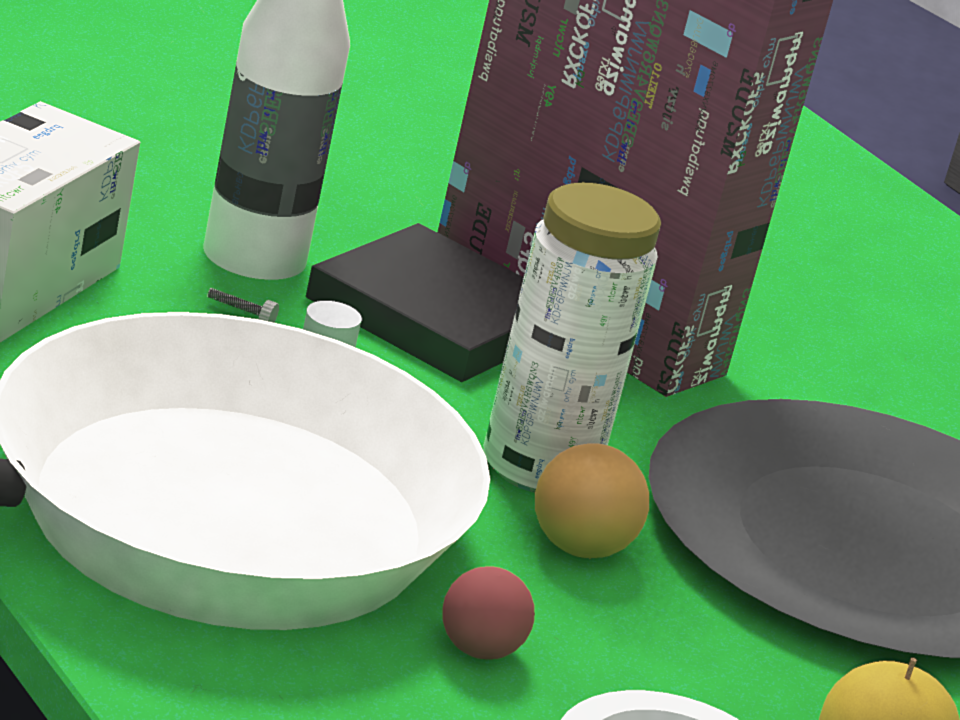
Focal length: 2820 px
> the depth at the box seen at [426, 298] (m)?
About 1.6 m from the camera.
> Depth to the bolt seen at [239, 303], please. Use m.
The camera is 1.5 m from the bolt seen at [239, 303].
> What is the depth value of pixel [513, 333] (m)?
1.4 m or so.
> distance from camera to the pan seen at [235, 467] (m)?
1.4 m, roughly.
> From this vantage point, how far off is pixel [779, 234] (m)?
1.8 m.
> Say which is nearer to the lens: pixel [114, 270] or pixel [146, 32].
Pixel [114, 270] is nearer the lens.
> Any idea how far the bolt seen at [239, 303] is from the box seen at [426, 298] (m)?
Somewhere around 0.1 m.
